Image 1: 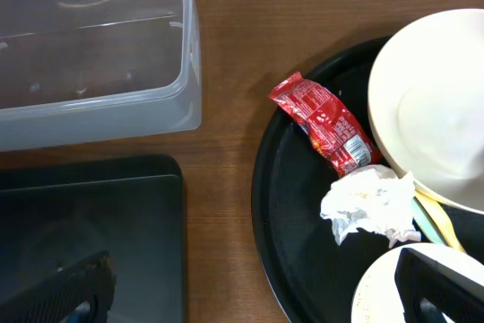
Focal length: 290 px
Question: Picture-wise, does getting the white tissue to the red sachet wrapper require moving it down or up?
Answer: up

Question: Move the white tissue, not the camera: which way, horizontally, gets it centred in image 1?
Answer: left

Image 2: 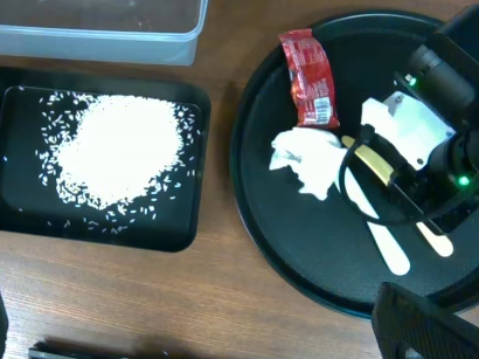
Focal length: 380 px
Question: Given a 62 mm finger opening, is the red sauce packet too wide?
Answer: no

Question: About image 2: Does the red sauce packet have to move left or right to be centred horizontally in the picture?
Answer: left

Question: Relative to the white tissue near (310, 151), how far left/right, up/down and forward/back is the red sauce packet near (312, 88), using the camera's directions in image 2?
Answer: right: 7 mm, up: 73 mm and forward: 13 mm

